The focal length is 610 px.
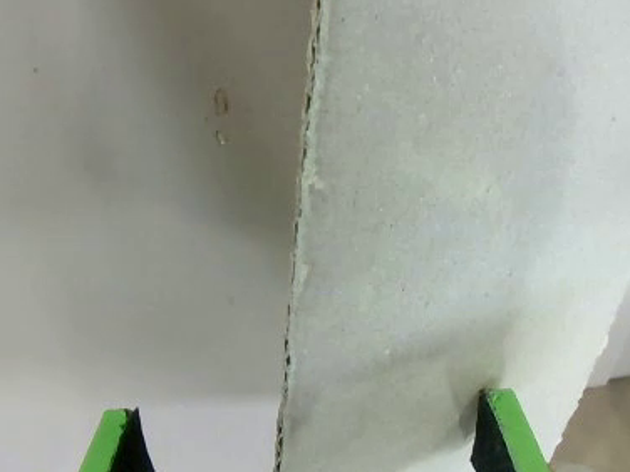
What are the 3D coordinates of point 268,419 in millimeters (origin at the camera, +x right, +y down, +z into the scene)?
(-23, 98, 313)

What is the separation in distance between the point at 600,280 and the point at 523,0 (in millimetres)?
81

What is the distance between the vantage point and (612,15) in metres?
0.109

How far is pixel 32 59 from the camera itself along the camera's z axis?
205 millimetres

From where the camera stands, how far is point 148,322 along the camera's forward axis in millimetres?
269

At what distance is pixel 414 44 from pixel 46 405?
0.271 metres

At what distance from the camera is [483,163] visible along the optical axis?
0.363 feet

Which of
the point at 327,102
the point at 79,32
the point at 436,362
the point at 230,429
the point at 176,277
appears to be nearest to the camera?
the point at 327,102

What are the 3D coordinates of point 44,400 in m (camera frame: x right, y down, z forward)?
(-0.137, 0.085, 0.282)

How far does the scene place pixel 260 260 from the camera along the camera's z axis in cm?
26.4

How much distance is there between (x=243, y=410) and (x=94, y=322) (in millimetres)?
93

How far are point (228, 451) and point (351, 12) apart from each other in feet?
0.929

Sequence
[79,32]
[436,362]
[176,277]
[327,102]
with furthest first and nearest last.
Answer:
[176,277], [79,32], [436,362], [327,102]

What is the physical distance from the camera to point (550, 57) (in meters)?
0.107

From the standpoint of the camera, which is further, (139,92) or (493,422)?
(139,92)

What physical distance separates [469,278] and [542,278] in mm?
24

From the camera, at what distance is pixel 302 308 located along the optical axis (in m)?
0.108

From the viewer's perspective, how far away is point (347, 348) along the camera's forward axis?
0.117 metres

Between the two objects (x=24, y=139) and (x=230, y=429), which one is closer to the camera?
(x=24, y=139)

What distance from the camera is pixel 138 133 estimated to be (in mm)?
227

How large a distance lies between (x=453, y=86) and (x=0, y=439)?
30.5 centimetres

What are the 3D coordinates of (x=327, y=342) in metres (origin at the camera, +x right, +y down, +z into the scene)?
(0.003, 0.020, 0.114)

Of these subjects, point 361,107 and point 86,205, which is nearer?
point 361,107
